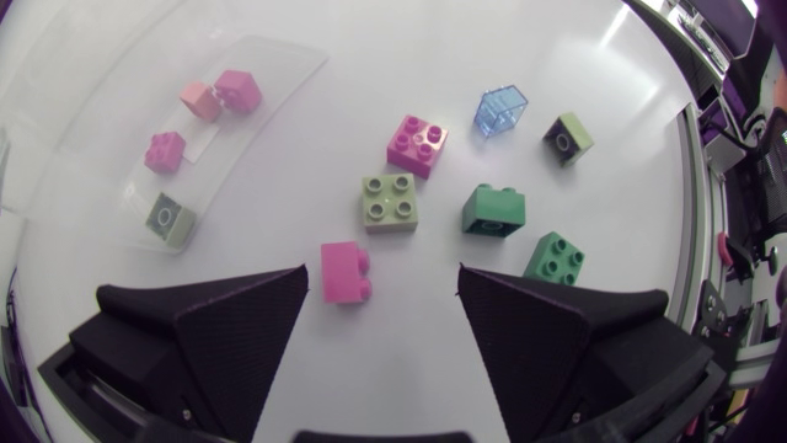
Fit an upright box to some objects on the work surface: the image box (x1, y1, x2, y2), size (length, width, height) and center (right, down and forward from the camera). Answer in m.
- dark green toy brick: [462, 183, 525, 237]; [0.033, 0.022, 0.032]; [0.060, -0.004, 0.166] m
- clear blue toy brick: [475, 85, 528, 137]; [0.035, 0.022, 0.031]; [0.081, -0.080, 0.189] m

